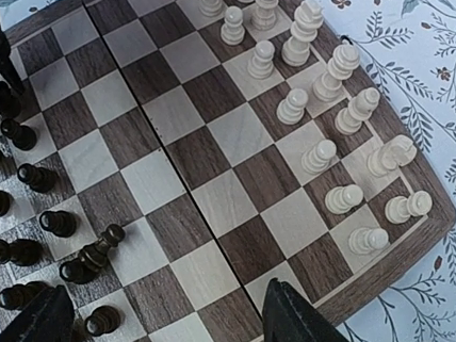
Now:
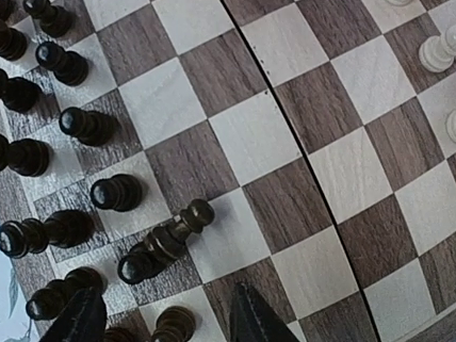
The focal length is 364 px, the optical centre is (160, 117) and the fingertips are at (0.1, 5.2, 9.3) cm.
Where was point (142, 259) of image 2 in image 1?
[76, 265]
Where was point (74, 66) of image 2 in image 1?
[26, 136]
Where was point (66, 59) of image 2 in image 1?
[21, 130]
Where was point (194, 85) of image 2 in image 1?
[110, 148]
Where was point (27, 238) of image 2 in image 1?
out of view
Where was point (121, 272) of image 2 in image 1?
[62, 272]
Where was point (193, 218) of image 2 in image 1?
[110, 237]
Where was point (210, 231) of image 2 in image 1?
[124, 248]
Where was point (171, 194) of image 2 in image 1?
[96, 223]
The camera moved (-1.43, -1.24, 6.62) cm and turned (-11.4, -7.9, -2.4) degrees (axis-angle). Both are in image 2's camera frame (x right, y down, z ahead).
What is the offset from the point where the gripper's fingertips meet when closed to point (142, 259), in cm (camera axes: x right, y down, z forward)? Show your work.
Same point in image 1: (76, 265)
Lens distortion: too large to triangulate
Depth ≈ 12.3 cm
Right of the camera ≈ -0.6 cm
Down from the camera ≈ 5.0 cm
From the fingertips = (right, down, depth) - fingertips = (-0.6, 5.0, 12.3) - (0.1, 5.2, 9.3) = (-0.7, -0.2, 3.0) cm
Between the fingers? no
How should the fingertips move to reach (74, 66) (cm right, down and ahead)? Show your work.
Same point in image 1: (26, 136)
Lens distortion: small
Corrected for the turn = (26, 136) rotated by (11.4, 7.9, 2.4) degrees = (80, 59)
Shift in y = 59 - 66 = -7 px, too small to triangulate
Depth ≈ 15.6 cm
Right of the camera = (x - centre x) · depth / focal length = (74 - 160) · 15.6 / 364 = -3.7 cm
Down from the camera = (y - centre y) · depth / focal length = (66 - 117) · 15.6 / 364 = -2.2 cm
From the fingertips = (right, down, depth) - fingertips = (-3.7, -2.2, 15.6) - (0.1, 5.2, 9.3) = (-3.8, -7.4, 6.3) cm
Between the fingers? no
